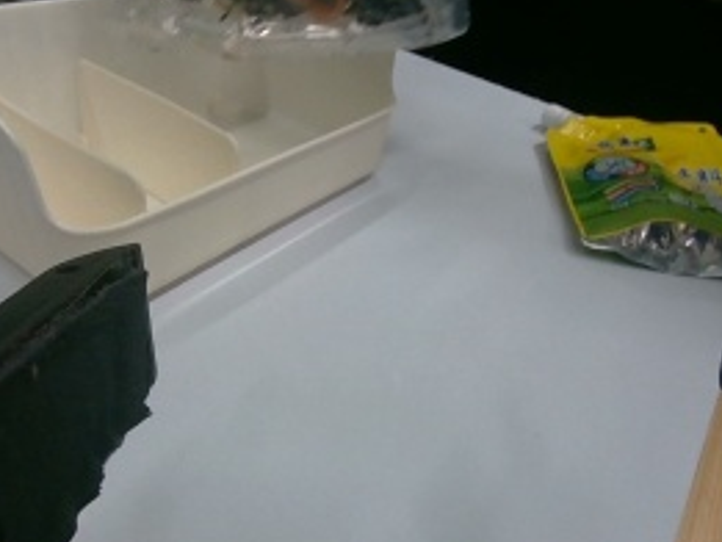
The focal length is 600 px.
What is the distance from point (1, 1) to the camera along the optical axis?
156.7 cm

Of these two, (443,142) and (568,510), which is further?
(443,142)

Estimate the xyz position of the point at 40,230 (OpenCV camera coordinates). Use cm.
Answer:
(-12.3, -1.6, 23.2)

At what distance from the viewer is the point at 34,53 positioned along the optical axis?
12.13 inches

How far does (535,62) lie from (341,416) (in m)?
0.636

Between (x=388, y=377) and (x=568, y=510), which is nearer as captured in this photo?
(x=568, y=510)

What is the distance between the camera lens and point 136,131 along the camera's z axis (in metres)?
0.315

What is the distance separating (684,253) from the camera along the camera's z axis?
343mm

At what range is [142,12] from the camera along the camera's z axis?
31.2cm

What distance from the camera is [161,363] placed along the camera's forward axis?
0.247m

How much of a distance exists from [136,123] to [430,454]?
0.222m

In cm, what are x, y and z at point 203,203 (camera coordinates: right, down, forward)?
(-6.8, -3.0, 26.3)

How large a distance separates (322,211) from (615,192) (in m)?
0.182

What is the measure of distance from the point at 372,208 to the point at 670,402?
0.624ft

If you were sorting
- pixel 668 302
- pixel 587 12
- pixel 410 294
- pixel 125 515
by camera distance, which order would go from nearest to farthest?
pixel 125 515
pixel 410 294
pixel 668 302
pixel 587 12

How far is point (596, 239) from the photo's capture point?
342mm

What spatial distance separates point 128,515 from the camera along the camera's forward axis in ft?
0.642

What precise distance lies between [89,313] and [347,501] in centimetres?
15.8

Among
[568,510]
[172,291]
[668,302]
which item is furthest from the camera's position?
[668,302]

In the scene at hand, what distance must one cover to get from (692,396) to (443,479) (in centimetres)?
13.4

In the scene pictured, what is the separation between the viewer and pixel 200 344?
0.846ft

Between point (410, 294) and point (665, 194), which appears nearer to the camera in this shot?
point (410, 294)

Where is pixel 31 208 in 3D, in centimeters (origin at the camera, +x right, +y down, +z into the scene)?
(-12.2, -2.3, 22.4)
